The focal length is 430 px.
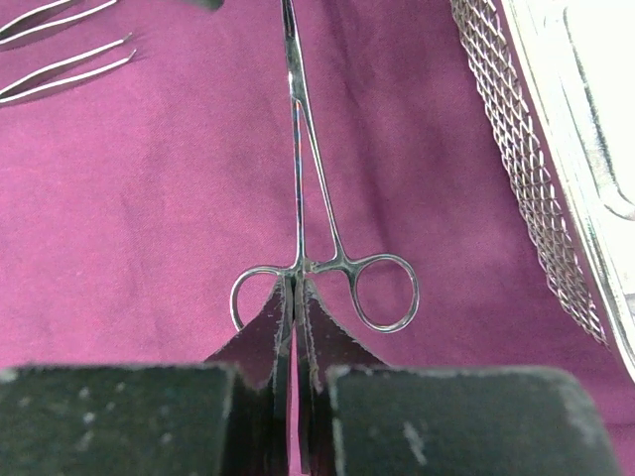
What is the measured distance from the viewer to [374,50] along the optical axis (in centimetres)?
17.9

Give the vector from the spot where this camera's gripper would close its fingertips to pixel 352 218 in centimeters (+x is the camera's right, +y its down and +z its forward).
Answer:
(2.3, -2.5, 3.3)

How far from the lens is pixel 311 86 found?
18.2cm

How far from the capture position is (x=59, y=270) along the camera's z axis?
199 mm

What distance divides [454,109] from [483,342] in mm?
96

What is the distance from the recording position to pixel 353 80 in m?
0.180

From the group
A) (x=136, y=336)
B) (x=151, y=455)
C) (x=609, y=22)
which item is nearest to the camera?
(x=151, y=455)

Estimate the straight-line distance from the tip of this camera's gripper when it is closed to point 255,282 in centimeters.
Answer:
4.5

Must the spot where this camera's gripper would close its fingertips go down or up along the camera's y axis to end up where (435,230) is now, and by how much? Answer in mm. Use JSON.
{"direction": "up", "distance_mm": 20}

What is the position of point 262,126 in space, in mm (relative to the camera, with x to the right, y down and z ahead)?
(-24, -48, 185)

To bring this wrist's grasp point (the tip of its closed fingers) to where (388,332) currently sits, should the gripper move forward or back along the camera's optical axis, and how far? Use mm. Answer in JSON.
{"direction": "forward", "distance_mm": 33}

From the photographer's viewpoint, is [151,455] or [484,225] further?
[484,225]

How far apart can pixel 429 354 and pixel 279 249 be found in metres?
0.077

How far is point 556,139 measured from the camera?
0.364ft

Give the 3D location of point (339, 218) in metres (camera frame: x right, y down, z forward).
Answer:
(0.009, -0.008, 0.183)

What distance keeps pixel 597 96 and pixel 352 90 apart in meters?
0.093

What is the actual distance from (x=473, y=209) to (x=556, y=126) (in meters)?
0.068

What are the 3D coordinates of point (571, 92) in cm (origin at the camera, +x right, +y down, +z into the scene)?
(9.7, -5.6, 16.8)

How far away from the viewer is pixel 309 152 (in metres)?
0.183

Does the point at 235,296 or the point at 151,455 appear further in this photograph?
the point at 235,296

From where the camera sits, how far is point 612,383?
174 mm

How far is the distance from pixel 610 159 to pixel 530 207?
0.143 feet

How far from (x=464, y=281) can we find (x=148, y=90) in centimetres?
16.1

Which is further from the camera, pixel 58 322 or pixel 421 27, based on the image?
pixel 58 322

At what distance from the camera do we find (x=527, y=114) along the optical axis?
123mm

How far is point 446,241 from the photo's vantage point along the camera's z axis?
0.179 meters

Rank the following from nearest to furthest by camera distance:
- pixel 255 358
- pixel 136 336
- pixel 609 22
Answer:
pixel 255 358
pixel 609 22
pixel 136 336
